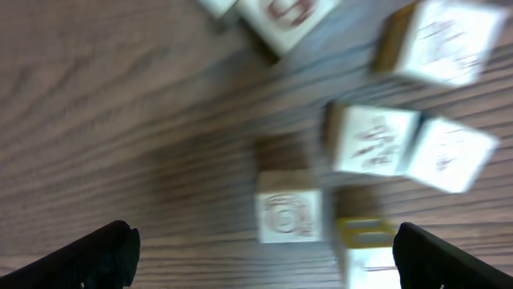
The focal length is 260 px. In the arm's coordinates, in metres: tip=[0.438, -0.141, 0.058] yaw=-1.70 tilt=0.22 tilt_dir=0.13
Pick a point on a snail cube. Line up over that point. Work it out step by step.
Snail cube: pixel (289, 196)
Going straight down, the gripper lands at: (259, 198)
Gap right in the image ≈ 0.015 m
Gap up in the image ≈ 0.002 m
Image right, in the arm's axes = (cos(yaw), sin(yaw)) = (cos(-1.70), sin(-1.70)) = (-0.129, -0.992)
Image up, in the arm's axes = (-sin(yaw), cos(yaw)) = (0.992, -0.129)
Move = gap right × image right + gap up × image up = 0.015 × (-0.129, -0.992) + 0.002 × (0.992, -0.129) = (0.000, -0.015) m
Goal = tip + move = (0.438, -0.141) + (0.000, -0.015) = (0.438, -0.156) m
Distance to move = √(0.000² + (-0.015)²) = 0.015 m
Lined up already (within 0.02 m)? 0.015 < 0.02, so yes
